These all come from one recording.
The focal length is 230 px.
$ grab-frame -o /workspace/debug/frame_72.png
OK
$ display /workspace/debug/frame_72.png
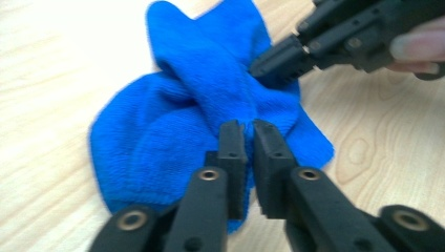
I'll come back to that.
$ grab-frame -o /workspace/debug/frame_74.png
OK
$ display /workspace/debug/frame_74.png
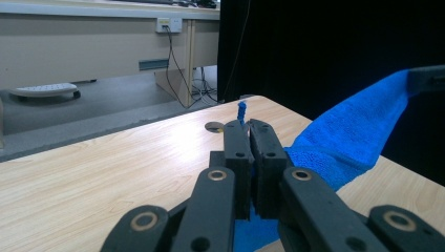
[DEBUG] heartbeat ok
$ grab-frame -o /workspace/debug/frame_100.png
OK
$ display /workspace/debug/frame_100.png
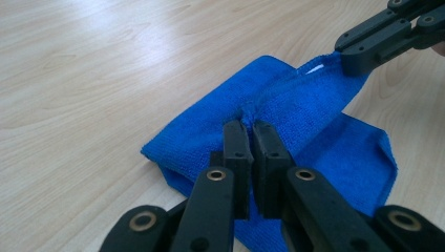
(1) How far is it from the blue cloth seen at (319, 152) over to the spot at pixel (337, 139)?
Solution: About 0.024 meters
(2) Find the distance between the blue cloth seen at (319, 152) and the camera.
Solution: About 0.192 meters
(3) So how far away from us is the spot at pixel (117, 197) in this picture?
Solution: About 0.160 meters
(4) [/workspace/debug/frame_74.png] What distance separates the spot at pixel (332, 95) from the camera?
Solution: About 1.253 meters
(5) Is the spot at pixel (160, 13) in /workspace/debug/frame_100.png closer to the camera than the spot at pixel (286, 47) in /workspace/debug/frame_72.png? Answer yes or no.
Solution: No
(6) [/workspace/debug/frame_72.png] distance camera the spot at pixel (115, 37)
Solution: About 0.219 meters
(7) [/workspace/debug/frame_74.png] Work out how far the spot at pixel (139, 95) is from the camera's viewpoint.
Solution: About 1.911 meters
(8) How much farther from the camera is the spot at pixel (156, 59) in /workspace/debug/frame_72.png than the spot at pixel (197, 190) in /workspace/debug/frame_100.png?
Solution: 0.091 meters
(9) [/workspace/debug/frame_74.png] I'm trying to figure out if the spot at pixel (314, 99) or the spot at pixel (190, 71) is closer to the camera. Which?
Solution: The spot at pixel (314, 99)
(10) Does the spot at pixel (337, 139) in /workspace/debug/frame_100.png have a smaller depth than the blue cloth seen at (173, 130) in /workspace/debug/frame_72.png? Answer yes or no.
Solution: No
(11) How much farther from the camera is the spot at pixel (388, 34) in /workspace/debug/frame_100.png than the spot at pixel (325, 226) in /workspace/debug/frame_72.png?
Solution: 0.088 meters
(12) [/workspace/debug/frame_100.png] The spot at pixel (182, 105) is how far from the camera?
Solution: About 0.214 meters
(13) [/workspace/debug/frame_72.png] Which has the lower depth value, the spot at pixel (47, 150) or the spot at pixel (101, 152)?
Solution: The spot at pixel (101, 152)
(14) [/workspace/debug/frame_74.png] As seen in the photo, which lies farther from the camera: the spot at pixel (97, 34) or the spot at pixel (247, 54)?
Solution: The spot at pixel (247, 54)
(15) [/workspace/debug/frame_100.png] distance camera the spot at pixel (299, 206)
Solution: About 0.061 meters
